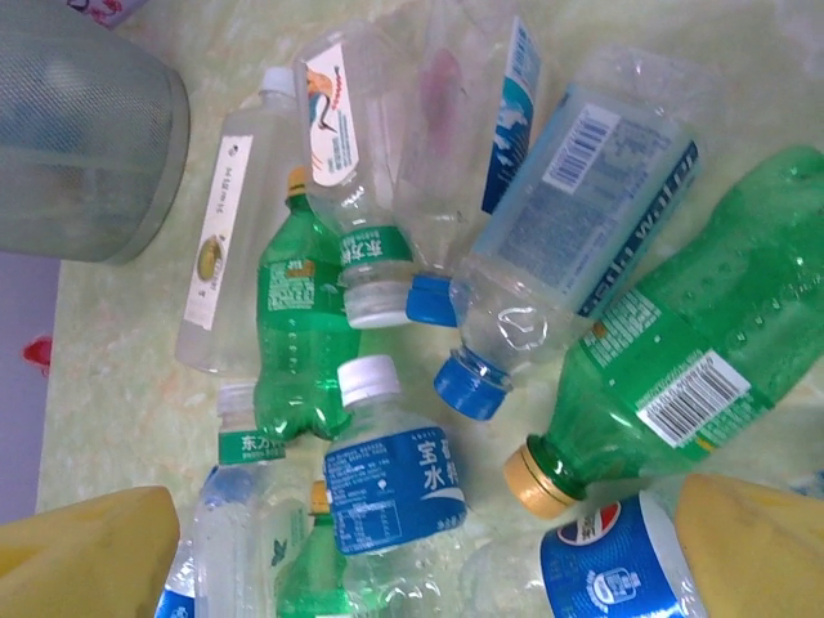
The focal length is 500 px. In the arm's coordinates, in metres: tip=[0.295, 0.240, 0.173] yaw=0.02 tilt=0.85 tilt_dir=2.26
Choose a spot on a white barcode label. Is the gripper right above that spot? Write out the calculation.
White barcode label: at (711, 385)
Going straight down, the gripper lands at: (601, 455)
Gap right in the picture ≈ 0.038 m
Gap up in the picture ≈ 0.023 m
Picture right, in the arm's axes = (cos(yaw), sin(yaw)) = (cos(0.02), sin(0.02)) = (1.000, 0.020)
Picture up, in the arm's axes = (-sin(yaw), cos(yaw)) = (-0.020, 1.000)
Move = gap right × picture right + gap up × picture up = 0.038 × (1.000, 0.020) + 0.023 × (-0.020, 1.000) = (0.038, 0.024) m
Goal = tip + move = (0.295, 0.240) + (0.038, 0.024) = (0.333, 0.264) m
Length of the move = √(0.038² + 0.024²) = 0.045 m
Lined up (within 0.02 m)? 0.045 ≥ 0.02, so no
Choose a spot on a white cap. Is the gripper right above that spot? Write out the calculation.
White cap: at (370, 376)
Going straight down, the gripper lands at: (601, 455)
Gap right in the picture ≈ -0.110 m
Gap up in the picture ≈ 0.034 m
Picture right, in the arm's axes = (cos(yaw), sin(yaw)) = (cos(0.02), sin(0.02)) = (1.000, 0.020)
Picture up, in the arm's axes = (-sin(yaw), cos(yaw)) = (-0.020, 1.000)
Move = gap right × picture right + gap up × picture up = -0.110 × (1.000, 0.020) + 0.034 × (-0.020, 1.000) = (-0.111, 0.032) m
Goal = tip + move = (0.295, 0.240) + (-0.111, 0.032) = (0.184, 0.272) m
Length of the move = √((-0.111)² + 0.032²) = 0.116 m
Lined up (within 0.02 m)? 0.116 ≥ 0.02, so no
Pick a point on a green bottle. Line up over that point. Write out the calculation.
Green bottle: at (716, 334)
Going straight down, the gripper lands at: (601, 455)
Gap right in the picture ≈ 0.042 m
Gap up in the picture ≈ 0.038 m
Picture right, in the arm's axes = (cos(yaw), sin(yaw)) = (cos(0.02), sin(0.02)) = (1.000, 0.020)
Picture up, in the arm's axes = (-sin(yaw), cos(yaw)) = (-0.020, 1.000)
Move = gap right × picture right + gap up × picture up = 0.042 × (1.000, 0.020) + 0.038 × (-0.020, 1.000) = (0.041, 0.039) m
Goal = tip + move = (0.295, 0.240) + (0.041, 0.039) = (0.336, 0.279) m
Length of the move = √(0.041² + 0.039²) = 0.057 m
Lined up to begin with (within 0.02 m)? 0.057 ≥ 0.02, so no
